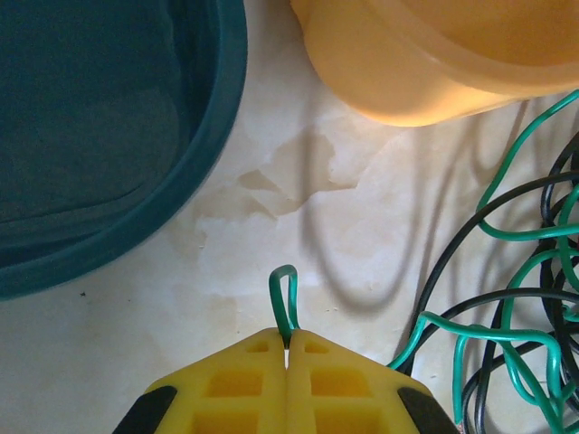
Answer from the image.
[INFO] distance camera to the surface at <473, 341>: 146mm
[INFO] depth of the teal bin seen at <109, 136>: 125mm
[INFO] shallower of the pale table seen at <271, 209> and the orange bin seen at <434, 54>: the orange bin
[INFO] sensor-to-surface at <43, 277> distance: 61mm
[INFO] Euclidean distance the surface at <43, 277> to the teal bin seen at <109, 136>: 78mm
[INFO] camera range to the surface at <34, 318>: 119mm
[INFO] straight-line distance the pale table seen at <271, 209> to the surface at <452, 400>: 106mm
